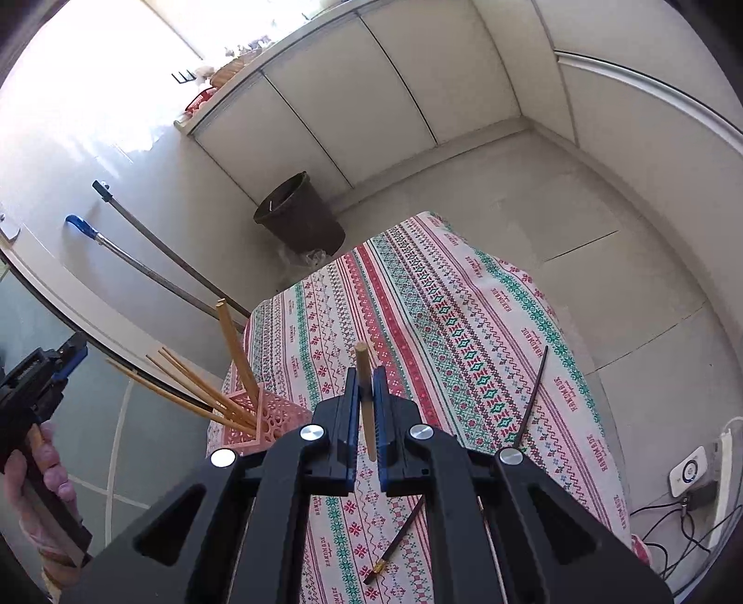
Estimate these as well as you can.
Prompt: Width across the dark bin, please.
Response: Width-wise, the dark bin comes in at 21.0 centimetres.

